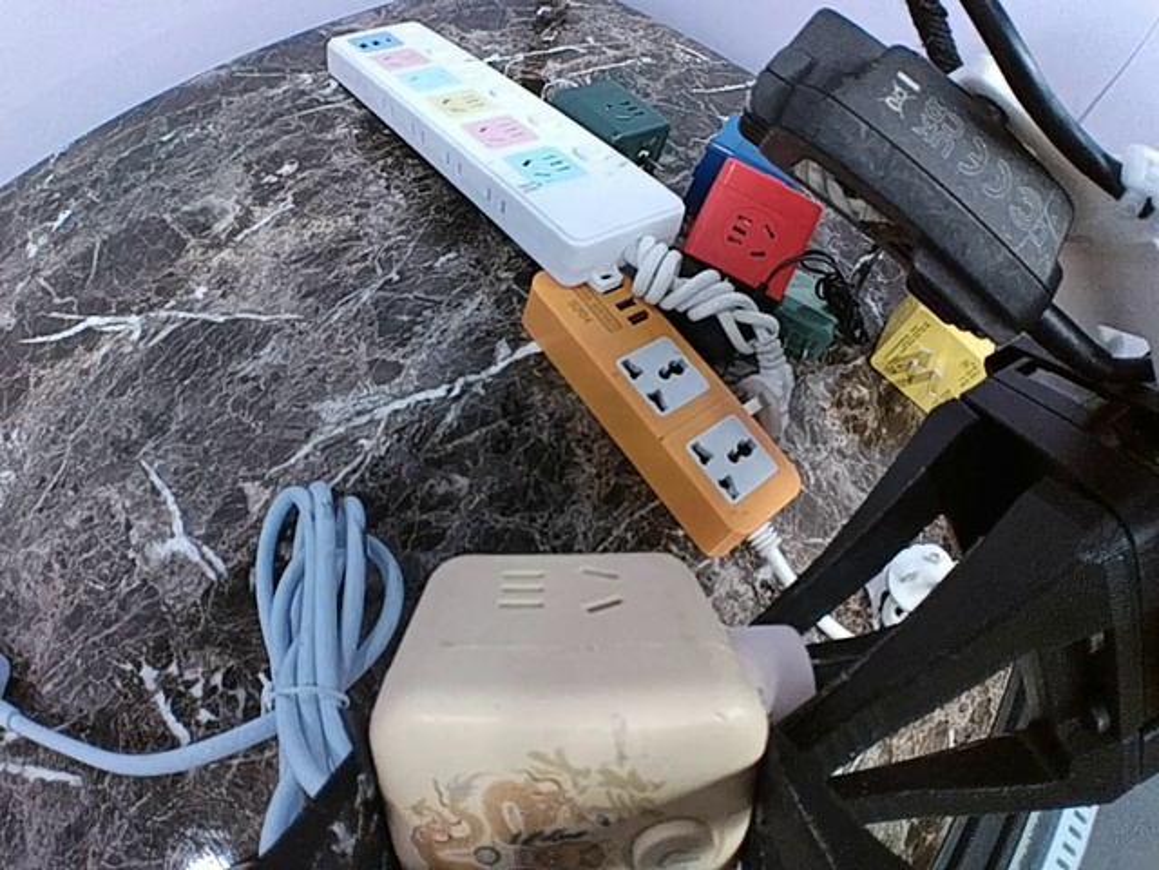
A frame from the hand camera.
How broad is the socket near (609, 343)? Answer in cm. About 5.7 cm.
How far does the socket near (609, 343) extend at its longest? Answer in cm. About 14.0 cm.
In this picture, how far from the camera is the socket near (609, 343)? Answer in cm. About 28.3 cm.
